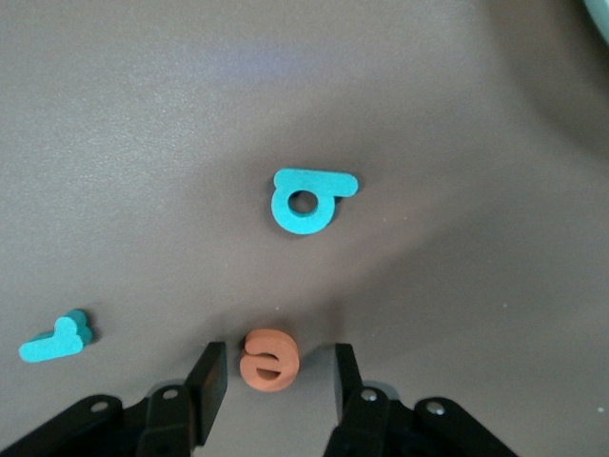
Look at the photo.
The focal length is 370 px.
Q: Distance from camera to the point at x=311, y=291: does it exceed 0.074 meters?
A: yes
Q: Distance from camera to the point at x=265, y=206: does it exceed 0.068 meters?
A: yes
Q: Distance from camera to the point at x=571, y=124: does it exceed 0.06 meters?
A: yes
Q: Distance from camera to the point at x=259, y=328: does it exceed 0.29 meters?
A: no
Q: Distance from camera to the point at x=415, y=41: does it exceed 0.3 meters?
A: no
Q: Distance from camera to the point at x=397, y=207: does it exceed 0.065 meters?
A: yes
